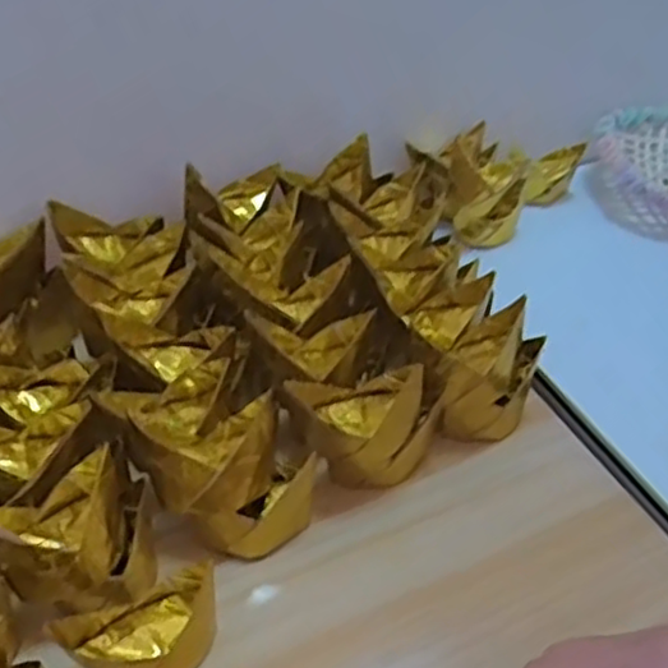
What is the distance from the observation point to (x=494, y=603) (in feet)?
1.14

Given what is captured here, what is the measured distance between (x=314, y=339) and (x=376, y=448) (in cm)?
6.7

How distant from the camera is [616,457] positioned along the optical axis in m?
0.39

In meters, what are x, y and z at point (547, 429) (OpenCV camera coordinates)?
(0.110, 0.050, 0.418)

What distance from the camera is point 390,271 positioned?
0.45m

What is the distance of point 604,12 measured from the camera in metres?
0.72

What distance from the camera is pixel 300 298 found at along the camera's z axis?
43.2 cm

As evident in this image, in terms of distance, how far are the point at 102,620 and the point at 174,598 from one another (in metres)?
0.03

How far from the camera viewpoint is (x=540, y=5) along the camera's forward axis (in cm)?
75.7

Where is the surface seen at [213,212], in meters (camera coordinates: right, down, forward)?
(-0.061, -0.061, 0.467)

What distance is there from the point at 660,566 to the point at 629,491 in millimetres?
41

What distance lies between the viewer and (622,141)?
58.9cm

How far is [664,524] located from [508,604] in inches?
3.32

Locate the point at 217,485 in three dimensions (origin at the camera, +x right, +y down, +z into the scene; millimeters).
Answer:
(-47, 64, 347)

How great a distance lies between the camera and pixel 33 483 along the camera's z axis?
1.141ft

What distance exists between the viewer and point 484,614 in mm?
345

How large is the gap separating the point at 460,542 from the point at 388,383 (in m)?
0.08

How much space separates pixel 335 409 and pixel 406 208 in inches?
6.46
